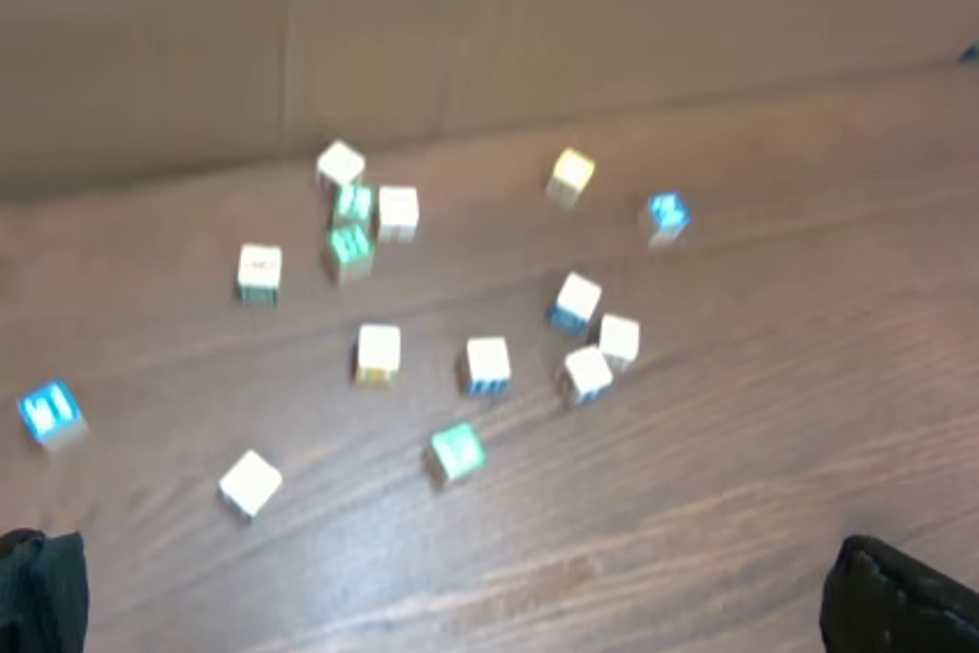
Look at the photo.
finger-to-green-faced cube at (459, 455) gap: 44.2 centimetres
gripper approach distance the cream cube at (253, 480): 32.8 centimetres
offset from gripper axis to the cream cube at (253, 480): 11.6 centimetres to the left; 25.0 centimetres down
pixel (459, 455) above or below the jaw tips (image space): above
